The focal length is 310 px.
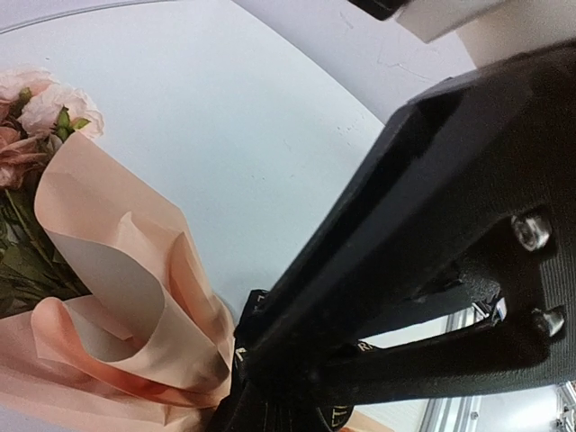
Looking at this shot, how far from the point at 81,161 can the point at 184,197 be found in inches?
4.77

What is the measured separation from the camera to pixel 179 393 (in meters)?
0.130

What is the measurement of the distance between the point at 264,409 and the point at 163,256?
121mm

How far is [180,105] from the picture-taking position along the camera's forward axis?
0.329 metres

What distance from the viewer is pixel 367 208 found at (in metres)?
0.069

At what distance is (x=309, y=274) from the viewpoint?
70 mm

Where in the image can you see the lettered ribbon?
(337, 416)

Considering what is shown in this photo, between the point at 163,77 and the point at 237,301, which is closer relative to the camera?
the point at 237,301

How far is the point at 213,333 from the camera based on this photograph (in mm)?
164

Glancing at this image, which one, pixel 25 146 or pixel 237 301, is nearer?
pixel 25 146

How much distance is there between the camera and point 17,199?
14.8 cm

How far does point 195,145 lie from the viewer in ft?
1.012

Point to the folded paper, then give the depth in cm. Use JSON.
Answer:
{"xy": [99, 297], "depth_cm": 12.5}

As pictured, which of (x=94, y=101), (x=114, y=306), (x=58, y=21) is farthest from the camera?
(x=58, y=21)

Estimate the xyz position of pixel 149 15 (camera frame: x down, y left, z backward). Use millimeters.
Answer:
(-321, 215, -404)

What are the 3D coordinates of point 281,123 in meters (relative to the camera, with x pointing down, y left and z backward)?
(-0.117, -0.001, -0.405)

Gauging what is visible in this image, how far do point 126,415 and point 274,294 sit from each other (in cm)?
10.5

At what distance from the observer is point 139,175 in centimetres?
25.7

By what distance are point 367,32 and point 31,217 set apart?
61.9 cm
